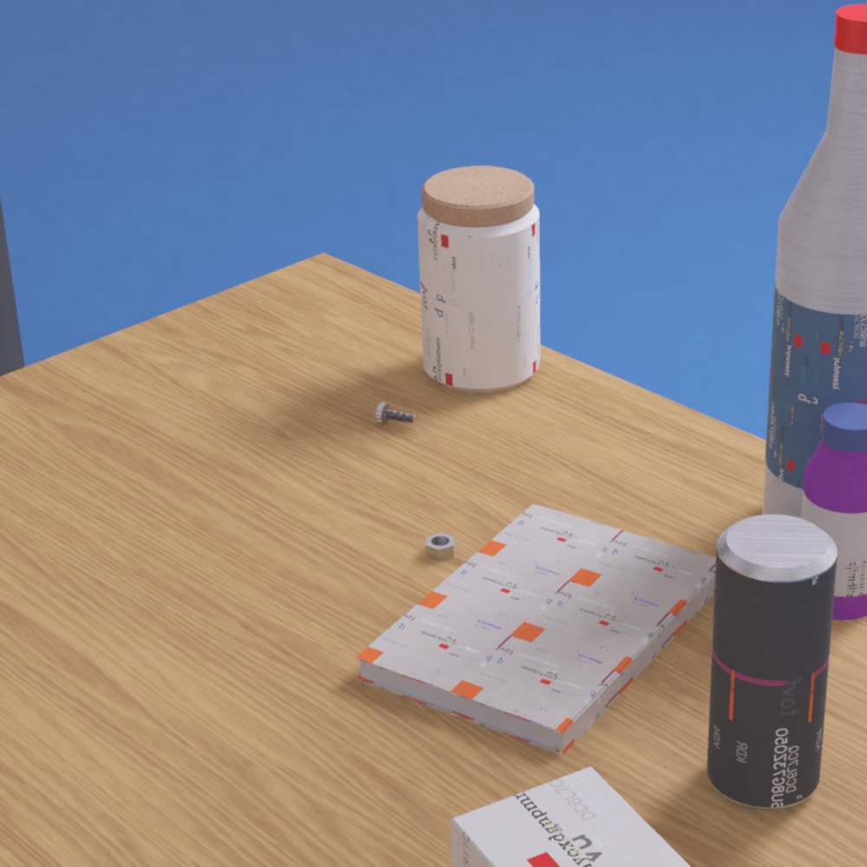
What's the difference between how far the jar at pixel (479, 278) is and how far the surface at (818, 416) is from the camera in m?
0.180 m.
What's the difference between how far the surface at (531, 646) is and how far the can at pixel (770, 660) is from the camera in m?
0.144 m.
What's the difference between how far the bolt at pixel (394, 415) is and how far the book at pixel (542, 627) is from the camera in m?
0.223 m.
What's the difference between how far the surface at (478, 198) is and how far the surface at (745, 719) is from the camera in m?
0.350 m.
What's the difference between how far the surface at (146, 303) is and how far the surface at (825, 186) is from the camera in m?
2.104 m.
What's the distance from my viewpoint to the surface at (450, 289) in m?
1.272 m.
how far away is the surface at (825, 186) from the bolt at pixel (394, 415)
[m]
0.346 m.
